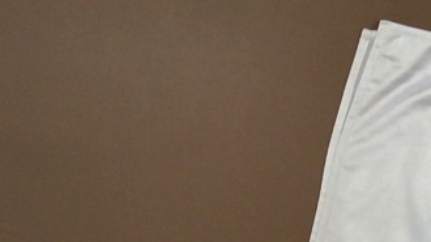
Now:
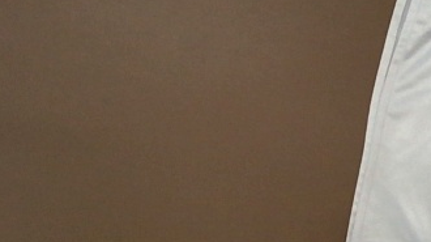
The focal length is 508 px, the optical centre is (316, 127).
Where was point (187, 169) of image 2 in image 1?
[150, 211]
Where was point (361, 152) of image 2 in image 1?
[316, 201]
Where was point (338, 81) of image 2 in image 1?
[297, 133]
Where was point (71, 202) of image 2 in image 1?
[38, 239]
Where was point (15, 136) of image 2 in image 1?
out of view
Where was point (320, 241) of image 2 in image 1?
out of view
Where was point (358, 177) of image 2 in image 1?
[313, 225]
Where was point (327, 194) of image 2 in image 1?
[282, 240]
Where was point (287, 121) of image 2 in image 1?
[248, 169]
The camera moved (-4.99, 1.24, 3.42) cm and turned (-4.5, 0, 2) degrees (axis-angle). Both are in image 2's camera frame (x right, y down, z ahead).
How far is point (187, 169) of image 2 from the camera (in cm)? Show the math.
In image 1: (150, 211)
Lens distortion: small
Without the rotation = (150, 211) rotated by (4.5, 0, -2) degrees = (154, 176)
Shift in x = 154 − 187 = -33 px
Pixels from centre = 154 − 316 = -162 px
Depth = (focal length × move right − pixels from centre × move ahead) ÷ shift = (508 × (-4.99) − (-162) × 3.42) ÷ (-33) = (-2534.92 − (-554.04)) ÷ (-33) = -1980.88 ÷ (-33) = 60.0 cm
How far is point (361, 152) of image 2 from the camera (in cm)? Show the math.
In image 1: (316, 201)
Lens distortion: small
Without the rotation = (316, 201) rotated by (4.5, 0, -2) degrees = (318, 161)
Shift in x = 318 − 361 = -43 px
Pixels from centre = 318 − 316 = 2 px
Depth = (focal length × move right − pixels from centre × move ahead) ÷ shift = (508 × (-4.99) − 2 × 3.42) ÷ (-43) = (-2534.92 − 6.84) ÷ (-43) = -2541.76 ÷ (-43) = 59.1 cm
